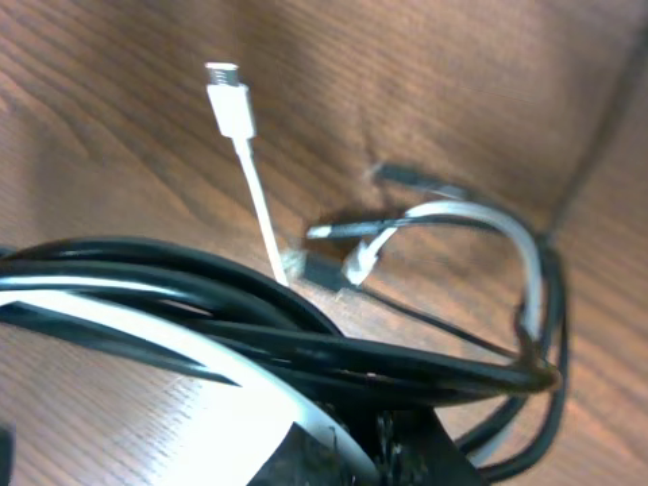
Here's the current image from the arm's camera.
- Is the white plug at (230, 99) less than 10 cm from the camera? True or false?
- false
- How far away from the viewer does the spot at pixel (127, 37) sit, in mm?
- approximately 268 mm
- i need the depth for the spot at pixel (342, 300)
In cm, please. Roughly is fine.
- approximately 23 cm
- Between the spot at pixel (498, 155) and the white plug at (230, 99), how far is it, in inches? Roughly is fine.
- approximately 6 in
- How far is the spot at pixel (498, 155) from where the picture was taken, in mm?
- approximately 226 mm
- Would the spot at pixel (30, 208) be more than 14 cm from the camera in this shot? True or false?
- true
